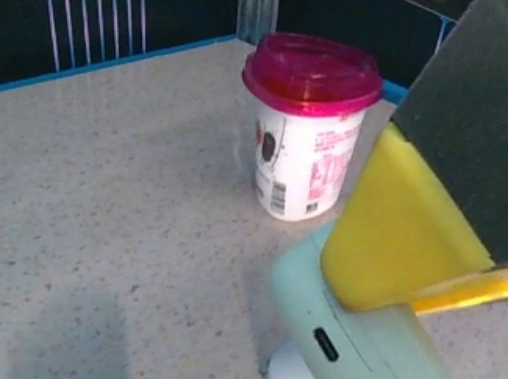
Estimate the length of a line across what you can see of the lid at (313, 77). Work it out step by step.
Real size ~ 9.1 cm
Opposite edges: (246, 62), (380, 92)
Size in the image = sqrt((380 - 246)**2 + (92 - 62)**2) = 137 px
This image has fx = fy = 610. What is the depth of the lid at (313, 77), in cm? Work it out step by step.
Depth = focal length * real size / size in the image = 610 * 9.1 / 137 = 40.5 cm
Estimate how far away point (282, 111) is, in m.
0.378
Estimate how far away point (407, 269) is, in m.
0.120
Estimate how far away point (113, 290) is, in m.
0.353
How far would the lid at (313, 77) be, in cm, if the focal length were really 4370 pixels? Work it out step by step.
Depth = focal length * real size / size in the image = 4370 * 9.1 / 137 = 290.3 cm
